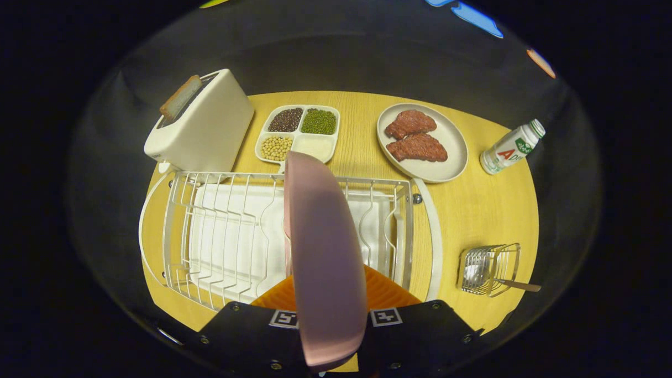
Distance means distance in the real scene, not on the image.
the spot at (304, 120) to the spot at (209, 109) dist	187 millimeters.
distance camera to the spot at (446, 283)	233 millimeters.
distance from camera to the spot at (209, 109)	213 millimeters.
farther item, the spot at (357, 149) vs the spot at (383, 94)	The spot at (383, 94).
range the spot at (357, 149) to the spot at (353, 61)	232 millimeters.
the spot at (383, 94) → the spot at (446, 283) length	484 millimeters.
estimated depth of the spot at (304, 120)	336 millimeters.
